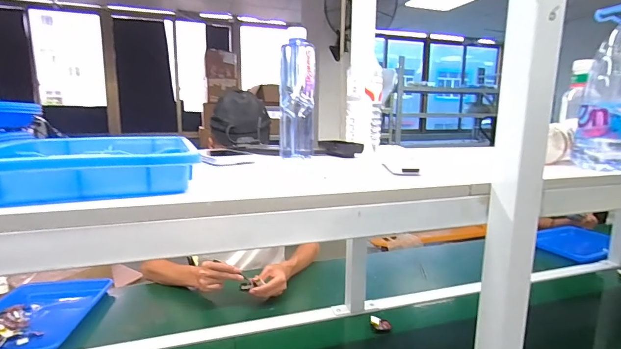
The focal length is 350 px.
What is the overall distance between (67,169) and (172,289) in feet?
2.521

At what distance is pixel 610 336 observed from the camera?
43.67 inches

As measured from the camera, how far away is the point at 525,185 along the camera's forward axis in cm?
40.9

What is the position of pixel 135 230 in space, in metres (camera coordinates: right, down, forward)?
(-0.163, 0.052, 0.328)

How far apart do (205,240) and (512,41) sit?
407 mm

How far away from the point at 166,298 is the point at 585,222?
152.4 cm

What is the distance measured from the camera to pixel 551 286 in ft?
4.263

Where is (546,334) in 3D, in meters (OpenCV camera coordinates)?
(0.865, 0.586, 1.291)

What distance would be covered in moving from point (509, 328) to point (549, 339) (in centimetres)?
111.2

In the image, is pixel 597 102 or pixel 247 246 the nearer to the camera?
pixel 247 246

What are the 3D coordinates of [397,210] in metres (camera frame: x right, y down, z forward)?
(0.102, 0.042, 0.415)

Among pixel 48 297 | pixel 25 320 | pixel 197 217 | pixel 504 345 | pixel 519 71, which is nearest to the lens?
pixel 197 217

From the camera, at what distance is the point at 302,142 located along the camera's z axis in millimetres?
622

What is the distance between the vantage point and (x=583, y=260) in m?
1.100

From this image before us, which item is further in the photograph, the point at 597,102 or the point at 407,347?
the point at 407,347

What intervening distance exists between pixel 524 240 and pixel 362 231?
0.651 ft

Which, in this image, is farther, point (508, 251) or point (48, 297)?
point (48, 297)

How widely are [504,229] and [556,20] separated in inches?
9.51

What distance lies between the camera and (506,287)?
0.429 metres

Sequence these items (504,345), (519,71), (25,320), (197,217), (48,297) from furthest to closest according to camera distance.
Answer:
(48,297), (25,320), (504,345), (519,71), (197,217)

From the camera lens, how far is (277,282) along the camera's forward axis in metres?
0.909

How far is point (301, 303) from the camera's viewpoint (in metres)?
0.970

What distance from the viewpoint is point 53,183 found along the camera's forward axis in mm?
324
